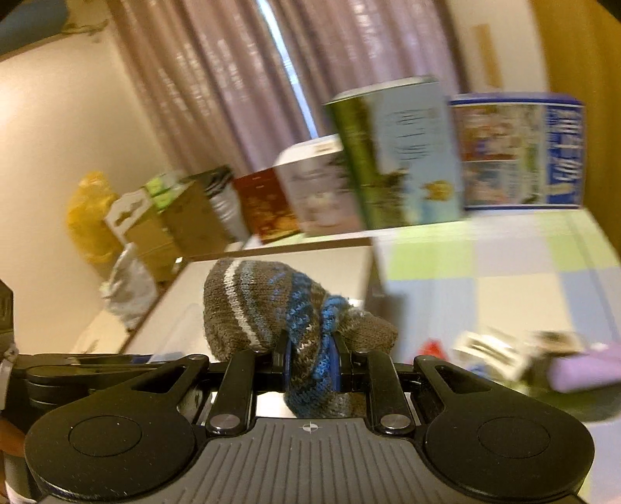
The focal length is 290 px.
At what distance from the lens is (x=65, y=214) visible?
1.16 metres

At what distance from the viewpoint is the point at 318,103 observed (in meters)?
1.26

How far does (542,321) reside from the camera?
0.972 feet

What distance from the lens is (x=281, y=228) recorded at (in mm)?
661

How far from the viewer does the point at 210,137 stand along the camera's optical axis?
5.057 feet

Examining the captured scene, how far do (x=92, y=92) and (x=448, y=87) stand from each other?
2010 mm

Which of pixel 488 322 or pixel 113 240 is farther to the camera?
pixel 113 240

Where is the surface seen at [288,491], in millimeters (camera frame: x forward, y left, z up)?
(38, 4, -38)

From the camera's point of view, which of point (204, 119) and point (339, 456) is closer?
point (339, 456)

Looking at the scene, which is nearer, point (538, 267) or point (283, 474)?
point (283, 474)

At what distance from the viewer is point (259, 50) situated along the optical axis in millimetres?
1133

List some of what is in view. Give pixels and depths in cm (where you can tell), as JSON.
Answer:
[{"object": "box", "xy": [330, 263], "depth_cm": 39.3}, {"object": "purple tube", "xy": [582, 368]}, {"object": "red packet", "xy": [431, 347], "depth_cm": 31.6}, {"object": "checked cloth", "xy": [505, 271], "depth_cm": 38.4}]

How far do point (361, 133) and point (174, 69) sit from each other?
5.040 ft

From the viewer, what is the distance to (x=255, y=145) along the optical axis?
152.7 centimetres

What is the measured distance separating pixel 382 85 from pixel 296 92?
3.273 ft

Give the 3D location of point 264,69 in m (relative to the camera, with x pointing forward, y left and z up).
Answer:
(1.205, 0.227, 1.009)

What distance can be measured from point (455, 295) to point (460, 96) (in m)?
0.36

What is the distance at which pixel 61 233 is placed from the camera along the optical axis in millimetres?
1157
